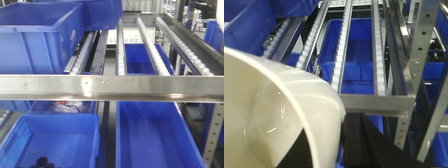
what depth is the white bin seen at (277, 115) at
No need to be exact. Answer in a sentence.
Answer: From the lens, the white bin seen at (277, 115) is about 159 millimetres away.
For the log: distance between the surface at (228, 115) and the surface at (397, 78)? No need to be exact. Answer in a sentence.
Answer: The straight-line distance between the surface at (228, 115) and the surface at (397, 78) is 496 millimetres.
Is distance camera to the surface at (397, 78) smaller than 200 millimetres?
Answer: no
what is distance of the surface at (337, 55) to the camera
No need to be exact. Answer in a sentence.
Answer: Seen from the camera, the surface at (337, 55) lies at a depth of 651 millimetres.
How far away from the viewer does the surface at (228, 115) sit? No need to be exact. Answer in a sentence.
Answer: The surface at (228, 115) has a depth from the camera of 142 millimetres.
